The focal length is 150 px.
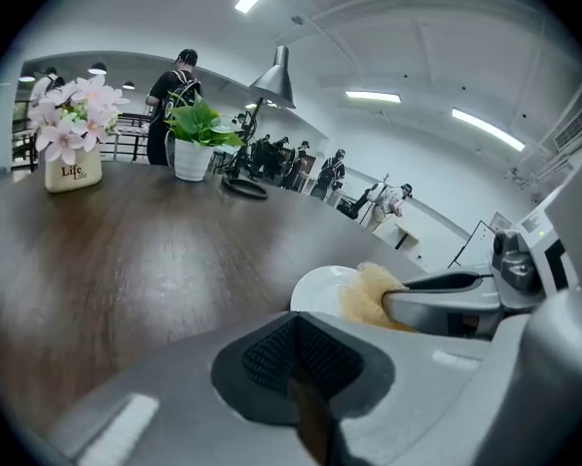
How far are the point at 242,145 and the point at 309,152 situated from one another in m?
4.776

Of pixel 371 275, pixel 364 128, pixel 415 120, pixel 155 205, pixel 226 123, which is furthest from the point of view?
pixel 364 128

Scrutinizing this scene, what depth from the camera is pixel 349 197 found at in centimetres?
361.0

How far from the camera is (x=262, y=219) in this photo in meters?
0.304

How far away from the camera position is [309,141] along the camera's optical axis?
14.176 ft

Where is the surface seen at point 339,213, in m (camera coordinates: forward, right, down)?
(0.744, 0.246, -0.103)

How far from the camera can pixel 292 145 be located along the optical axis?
433.3 cm

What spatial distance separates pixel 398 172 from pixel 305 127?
2.956 metres

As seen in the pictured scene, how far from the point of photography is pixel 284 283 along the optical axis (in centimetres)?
16.6

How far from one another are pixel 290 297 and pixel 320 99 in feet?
16.240

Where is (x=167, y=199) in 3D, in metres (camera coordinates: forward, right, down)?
(0.221, -0.216, -0.061)

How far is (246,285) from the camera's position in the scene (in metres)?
0.142

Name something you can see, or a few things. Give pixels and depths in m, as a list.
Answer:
- scrubber (371,289): 0.132 m

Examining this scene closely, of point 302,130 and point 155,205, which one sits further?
point 302,130

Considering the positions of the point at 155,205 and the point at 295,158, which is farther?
the point at 295,158

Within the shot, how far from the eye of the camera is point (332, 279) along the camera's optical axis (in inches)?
7.39

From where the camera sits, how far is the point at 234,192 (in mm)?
387

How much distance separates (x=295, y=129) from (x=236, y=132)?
4765mm
